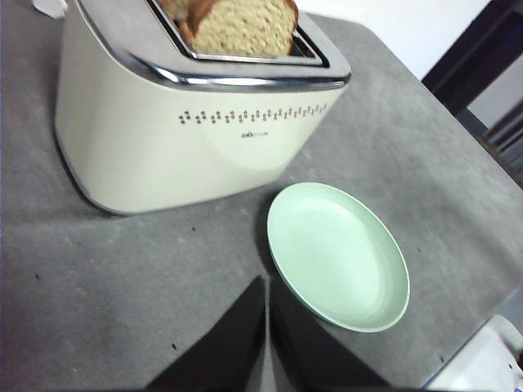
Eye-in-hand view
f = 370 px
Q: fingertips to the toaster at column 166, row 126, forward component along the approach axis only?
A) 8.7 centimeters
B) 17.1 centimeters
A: B
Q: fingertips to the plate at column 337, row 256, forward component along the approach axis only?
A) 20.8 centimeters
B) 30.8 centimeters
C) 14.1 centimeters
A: B
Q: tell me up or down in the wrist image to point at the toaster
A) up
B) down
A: A
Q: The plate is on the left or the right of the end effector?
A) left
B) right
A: B
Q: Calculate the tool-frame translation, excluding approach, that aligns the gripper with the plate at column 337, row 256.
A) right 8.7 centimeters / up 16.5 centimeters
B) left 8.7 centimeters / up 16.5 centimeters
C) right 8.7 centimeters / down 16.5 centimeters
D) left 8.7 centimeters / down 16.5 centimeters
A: C
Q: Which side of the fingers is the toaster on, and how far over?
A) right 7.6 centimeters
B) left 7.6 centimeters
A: B
